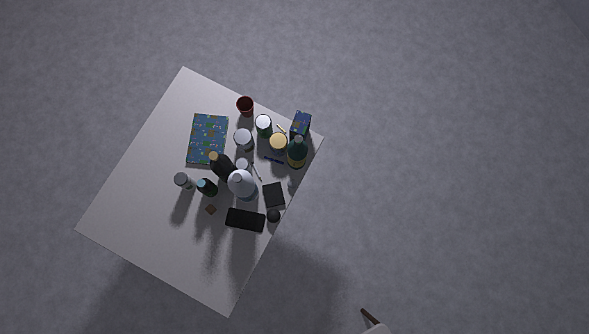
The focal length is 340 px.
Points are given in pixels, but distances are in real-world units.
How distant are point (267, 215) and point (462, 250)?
158.2 centimetres

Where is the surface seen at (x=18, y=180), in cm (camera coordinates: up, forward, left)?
(-9.3, 229.8, 188.6)

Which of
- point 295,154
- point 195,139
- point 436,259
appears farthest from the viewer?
point 436,259

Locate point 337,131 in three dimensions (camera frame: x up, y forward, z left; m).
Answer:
(0.252, 2.416, -0.312)

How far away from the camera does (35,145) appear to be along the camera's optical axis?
235.6 centimetres

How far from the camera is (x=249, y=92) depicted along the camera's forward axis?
247.4 cm

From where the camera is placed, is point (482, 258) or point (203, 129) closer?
point (203, 129)

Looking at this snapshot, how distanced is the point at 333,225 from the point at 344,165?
42.3cm

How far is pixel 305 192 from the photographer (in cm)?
231.3

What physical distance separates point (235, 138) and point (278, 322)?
1365 millimetres

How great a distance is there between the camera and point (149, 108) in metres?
2.43

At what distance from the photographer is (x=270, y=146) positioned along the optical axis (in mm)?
1316

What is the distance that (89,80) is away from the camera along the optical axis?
8.115ft

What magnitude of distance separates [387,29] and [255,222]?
2.01m

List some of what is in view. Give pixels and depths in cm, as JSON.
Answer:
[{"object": "cup", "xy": [245, 106], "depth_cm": 144.5}, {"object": "phone", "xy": [245, 220], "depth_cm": 134.2}, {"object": "can", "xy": [185, 181], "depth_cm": 124.6}]

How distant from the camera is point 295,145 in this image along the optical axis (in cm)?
114.7

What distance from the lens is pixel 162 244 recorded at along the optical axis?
1323mm

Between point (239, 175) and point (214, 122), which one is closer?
point (239, 175)
